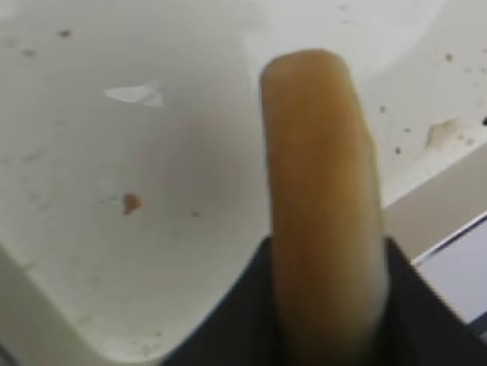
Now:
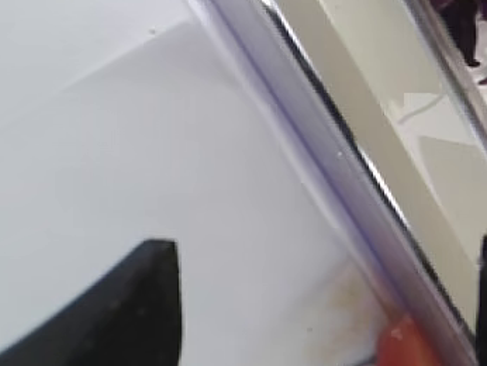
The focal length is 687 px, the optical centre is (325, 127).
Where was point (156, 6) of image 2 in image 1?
out of view
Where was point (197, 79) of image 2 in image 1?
out of view
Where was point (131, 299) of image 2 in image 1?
on the gripper
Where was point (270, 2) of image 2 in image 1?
out of view
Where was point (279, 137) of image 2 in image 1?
out of view
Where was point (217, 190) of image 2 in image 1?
out of view
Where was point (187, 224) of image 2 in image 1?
out of view
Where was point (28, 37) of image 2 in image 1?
out of view
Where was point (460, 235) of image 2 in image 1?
out of view
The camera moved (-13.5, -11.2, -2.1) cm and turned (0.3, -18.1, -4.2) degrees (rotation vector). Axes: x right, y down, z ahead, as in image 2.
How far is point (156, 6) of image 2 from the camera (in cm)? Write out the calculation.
In image 1: out of view, so can't triangulate
Depth ≈ 19.7 cm
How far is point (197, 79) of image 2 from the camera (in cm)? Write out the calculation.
In image 1: out of view, so can't triangulate
Depth ≈ 20.3 cm
